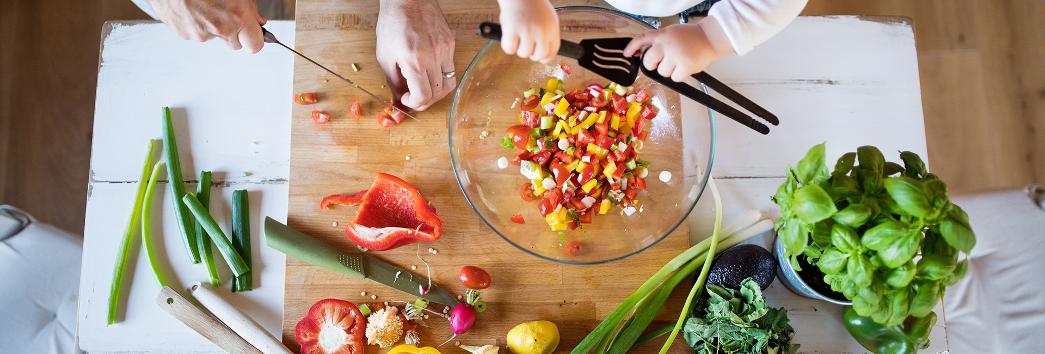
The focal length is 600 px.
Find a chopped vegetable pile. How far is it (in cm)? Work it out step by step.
Position in the image: (581, 151)
Opposite edges: (545, 220), (618, 85)
Apparent size = √((618 − 545)² + (220 − 85)²) = 153 px
True size ≈ 17.0 cm
Distance from the camera = focal length × true size / apparent size = 600 × 17.0 / 153 = 66.7 cm
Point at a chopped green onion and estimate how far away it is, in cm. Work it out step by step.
Position in the image: (128, 237)
Opposite edges: (106, 323), (151, 139)
Apparent size = √((151 − 106)² + (323 − 139)²) = 189 px
True size ≈ 22.2 cm
Distance from the camera = focal length × true size / apparent size = 600 × 22.2 / 189 = 70.5 cm
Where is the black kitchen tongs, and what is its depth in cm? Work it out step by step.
Position in the image: (629, 70)
Opposite edges: (483, 22), (778, 120)
Apparent size = √((778 − 483)² + (120 − 22)²) = 311 px
True size ≈ 29.3 cm
Distance from the camera = focal length × true size / apparent size = 600 × 29.3 / 311 = 56.5 cm
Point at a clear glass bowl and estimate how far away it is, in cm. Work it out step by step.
Position in the image: (504, 184)
Opposite edges: (452, 107), (702, 192)
Apparent size = √((702 − 452)² + (192 − 107)²) = 264 px
True size ≈ 30.2 cm
Distance from the camera = focal length × true size / apparent size = 600 × 30.2 / 264 = 68.6 cm
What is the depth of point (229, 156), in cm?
73.5
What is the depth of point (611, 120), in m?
0.655
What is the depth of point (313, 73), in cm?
72.3
